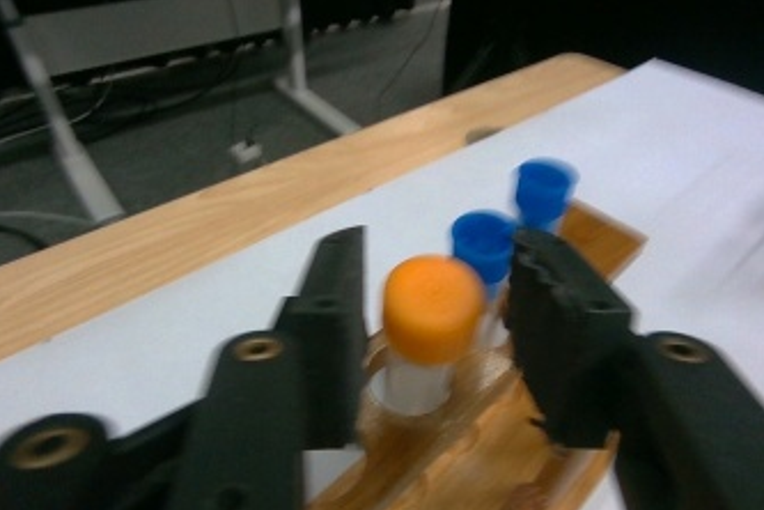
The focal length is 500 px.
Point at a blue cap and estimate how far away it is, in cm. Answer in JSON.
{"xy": [544, 175], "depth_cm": 13.8}
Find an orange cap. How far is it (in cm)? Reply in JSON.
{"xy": [434, 299], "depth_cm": 8.4}
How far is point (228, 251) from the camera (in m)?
0.320
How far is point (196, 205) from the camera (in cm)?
35.4
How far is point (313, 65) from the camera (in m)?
2.030
